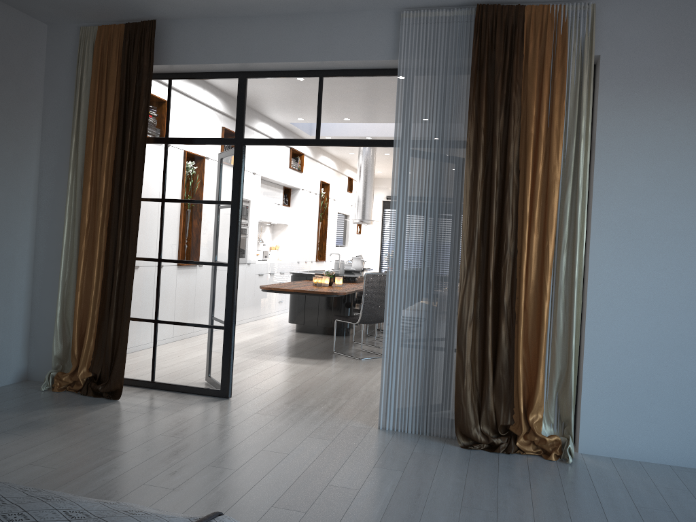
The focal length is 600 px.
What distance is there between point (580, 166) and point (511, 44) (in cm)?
98

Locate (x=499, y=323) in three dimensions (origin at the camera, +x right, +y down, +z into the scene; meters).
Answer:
(1.03, 0.53, 4.10)

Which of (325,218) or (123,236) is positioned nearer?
(123,236)

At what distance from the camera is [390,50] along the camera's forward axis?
4454mm

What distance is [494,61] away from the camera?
164 inches

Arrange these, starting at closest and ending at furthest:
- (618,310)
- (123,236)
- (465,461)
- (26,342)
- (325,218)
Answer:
1. (465,461)
2. (618,310)
3. (123,236)
4. (26,342)
5. (325,218)

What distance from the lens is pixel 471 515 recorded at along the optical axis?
3009 millimetres

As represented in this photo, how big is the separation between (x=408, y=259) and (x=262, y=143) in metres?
1.58

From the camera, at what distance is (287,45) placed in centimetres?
466

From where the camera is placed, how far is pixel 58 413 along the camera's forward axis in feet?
14.1

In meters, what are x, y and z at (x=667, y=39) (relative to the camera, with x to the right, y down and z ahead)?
(2.11, -1.36, 3.99)

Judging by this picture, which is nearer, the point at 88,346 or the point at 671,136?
the point at 671,136

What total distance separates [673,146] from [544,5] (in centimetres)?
128

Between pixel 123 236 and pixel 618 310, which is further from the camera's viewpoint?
pixel 123 236

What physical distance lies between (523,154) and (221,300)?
2.64 metres

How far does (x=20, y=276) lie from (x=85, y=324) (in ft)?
2.38

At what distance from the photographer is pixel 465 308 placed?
408cm

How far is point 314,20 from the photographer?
15.1ft

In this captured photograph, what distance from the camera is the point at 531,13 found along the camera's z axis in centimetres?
414

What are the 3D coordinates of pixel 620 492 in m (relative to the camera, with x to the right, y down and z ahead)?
(1.55, 1.40, 3.42)

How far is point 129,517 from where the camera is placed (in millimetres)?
1771

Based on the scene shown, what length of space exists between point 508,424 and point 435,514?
123cm

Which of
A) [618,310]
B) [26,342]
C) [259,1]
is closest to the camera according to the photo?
[618,310]
